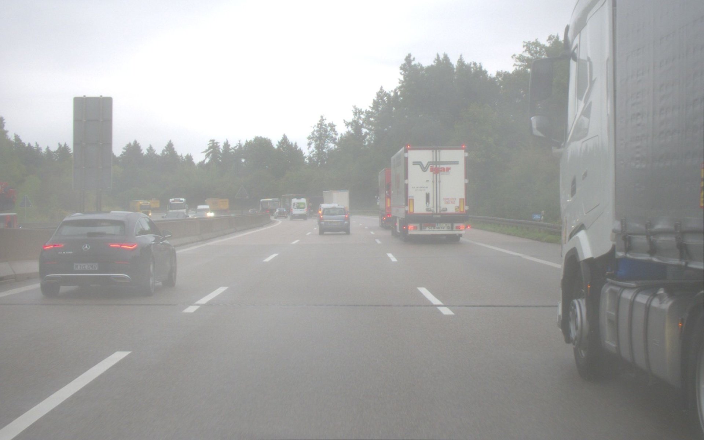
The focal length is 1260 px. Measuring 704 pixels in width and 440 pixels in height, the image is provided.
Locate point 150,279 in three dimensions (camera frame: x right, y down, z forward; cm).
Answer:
(-299, 95, 1886)

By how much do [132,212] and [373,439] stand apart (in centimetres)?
1103

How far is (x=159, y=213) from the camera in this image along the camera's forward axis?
18.7 meters

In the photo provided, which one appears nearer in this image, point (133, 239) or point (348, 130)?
point (133, 239)

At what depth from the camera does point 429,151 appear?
1982 inches

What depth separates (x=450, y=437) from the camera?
824 centimetres

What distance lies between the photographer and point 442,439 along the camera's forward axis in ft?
27.1

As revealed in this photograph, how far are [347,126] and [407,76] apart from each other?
3115mm

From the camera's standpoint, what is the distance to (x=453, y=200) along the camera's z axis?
50360 mm

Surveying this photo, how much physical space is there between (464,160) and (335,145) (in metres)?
5.22

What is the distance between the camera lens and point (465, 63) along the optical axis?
1966 inches

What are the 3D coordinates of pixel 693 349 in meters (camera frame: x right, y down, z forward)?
(1.88, 0.73, 6.85)

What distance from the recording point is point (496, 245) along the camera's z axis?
50255mm

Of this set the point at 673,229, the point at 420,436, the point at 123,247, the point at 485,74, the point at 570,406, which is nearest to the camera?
the point at 673,229

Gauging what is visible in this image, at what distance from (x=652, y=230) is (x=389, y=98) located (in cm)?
4213

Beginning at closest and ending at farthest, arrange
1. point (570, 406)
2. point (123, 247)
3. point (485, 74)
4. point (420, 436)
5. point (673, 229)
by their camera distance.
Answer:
1. point (673, 229)
2. point (420, 436)
3. point (570, 406)
4. point (123, 247)
5. point (485, 74)

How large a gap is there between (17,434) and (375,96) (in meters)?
42.4

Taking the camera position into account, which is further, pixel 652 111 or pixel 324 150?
pixel 324 150

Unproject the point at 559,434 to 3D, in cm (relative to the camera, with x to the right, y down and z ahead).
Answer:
(139, 144, 830)

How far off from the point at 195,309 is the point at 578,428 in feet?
32.8

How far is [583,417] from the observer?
361 inches

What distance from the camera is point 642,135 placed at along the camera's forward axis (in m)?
8.55
